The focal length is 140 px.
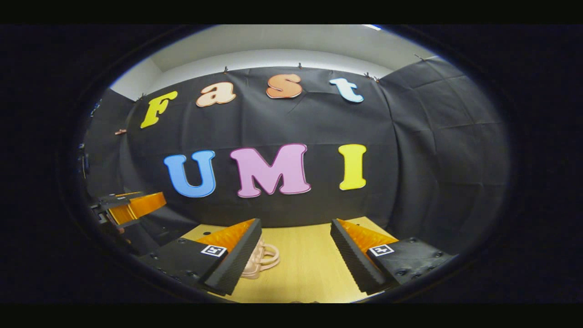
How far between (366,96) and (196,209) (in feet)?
4.394

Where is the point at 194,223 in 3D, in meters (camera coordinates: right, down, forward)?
(-0.691, 0.395, 0.720)

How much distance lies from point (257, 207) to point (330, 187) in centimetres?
40.1

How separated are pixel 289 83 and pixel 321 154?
0.486m

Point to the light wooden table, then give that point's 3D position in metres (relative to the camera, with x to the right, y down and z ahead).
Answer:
(305, 264), at (0.058, 0.432, 0.460)

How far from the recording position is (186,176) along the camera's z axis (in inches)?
24.47

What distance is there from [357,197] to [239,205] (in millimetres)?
670

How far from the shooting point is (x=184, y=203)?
2.153ft

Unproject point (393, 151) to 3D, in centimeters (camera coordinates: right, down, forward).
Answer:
(67.1, -17.9, 69.7)

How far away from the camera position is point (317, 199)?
70.6 cm

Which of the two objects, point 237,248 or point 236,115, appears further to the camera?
point 236,115

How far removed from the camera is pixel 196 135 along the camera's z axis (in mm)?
587

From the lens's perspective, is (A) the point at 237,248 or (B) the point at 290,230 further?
(B) the point at 290,230

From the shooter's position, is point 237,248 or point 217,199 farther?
point 217,199

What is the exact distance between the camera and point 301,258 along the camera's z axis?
50.3cm

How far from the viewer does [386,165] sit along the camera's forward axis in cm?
70.8

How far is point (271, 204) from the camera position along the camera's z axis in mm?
692

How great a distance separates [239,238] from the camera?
0.097 metres
